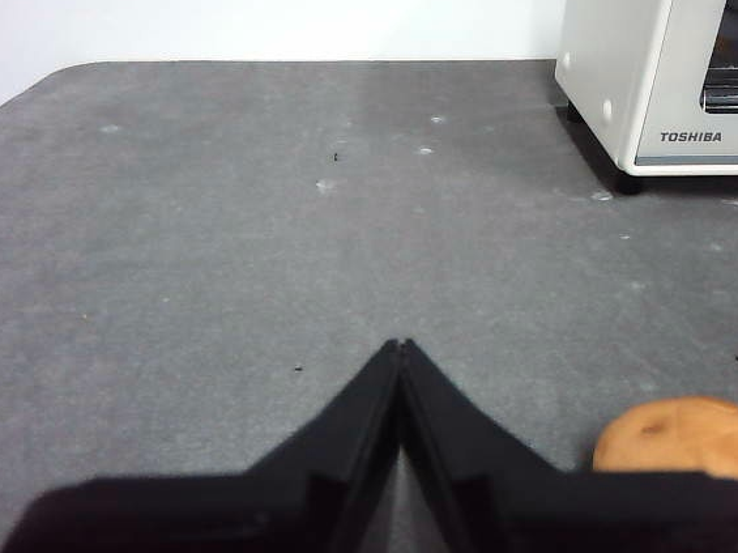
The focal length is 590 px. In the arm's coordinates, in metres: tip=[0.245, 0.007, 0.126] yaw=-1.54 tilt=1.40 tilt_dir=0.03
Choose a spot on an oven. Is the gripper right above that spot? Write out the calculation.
Oven: pixel (625, 43)
Where the gripper would land: below the image
Gap right in the image: about 0.152 m
Gap up in the image: about 0.324 m
Image right, in the arm's axes = (cos(yaw), sin(yaw)) = (cos(-1.54), sin(-1.54)) = (0.031, -1.000)
Image up, in the arm's axes = (-sin(yaw), cos(yaw)) = (1.000, 0.031)
Move = gap right * image right + gap up * image up = 0.152 * (0.031, -1.000) + 0.324 * (1.000, 0.031) = (0.329, -0.142) m
Target = tip + move = (0.245, 0.007) + (0.329, -0.142) = (0.574, -0.135) m
Length of the move = sqrt(0.329^2 + (-0.142)^2) = 0.358 m
Lined up (within 0.02 m)? 0.358 >= 0.02, so no
